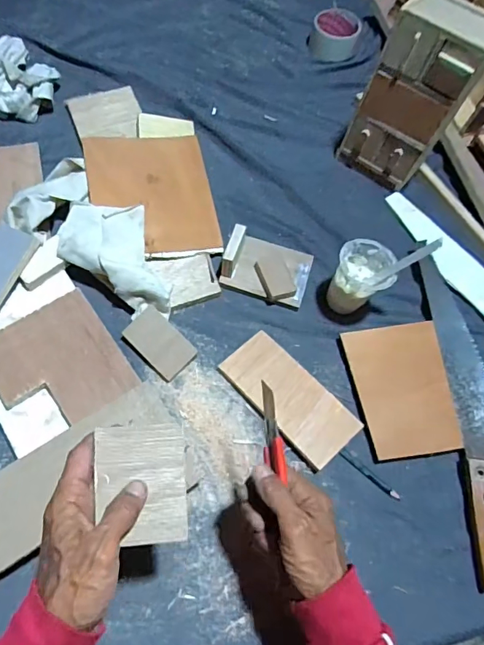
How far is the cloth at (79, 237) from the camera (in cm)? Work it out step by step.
Edge pixels: (11, 200), (170, 308)
Actual size ≈ 26.1 cm
Size in the image = sqrt((170 - 11)^2 + (308 - 200)^2) = 192 px
Focal length ≈ 460 px
Depth = focal length * actual size / size in the image = 460 * 26.1 / 192 = 62.5 cm
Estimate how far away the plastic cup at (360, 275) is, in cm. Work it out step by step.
Edge pixels: (352, 239), (352, 313)
Actual size ≈ 9.6 cm
Size in the image = 313 - 239 = 74 px
Depth = focal length * actual size / size in the image = 460 * 9.6 / 74 = 59.7 cm
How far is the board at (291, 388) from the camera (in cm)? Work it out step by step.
Edge pixels: (241, 345), (341, 450)
Actual size ≈ 17.8 cm
Size in the image = sqrt((341 - 241)^2 + (450 - 345)^2) = 145 px
Depth = focal length * actual size / size in the image = 460 * 17.8 / 145 = 56.5 cm
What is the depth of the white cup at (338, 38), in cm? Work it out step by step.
Edge pixels: (333, 7), (333, 63)
Actual size ≈ 10.3 cm
Size in the image = 63 - 7 = 56 px
Depth = focal length * actual size / size in the image = 460 * 10.3 / 56 = 84.6 cm
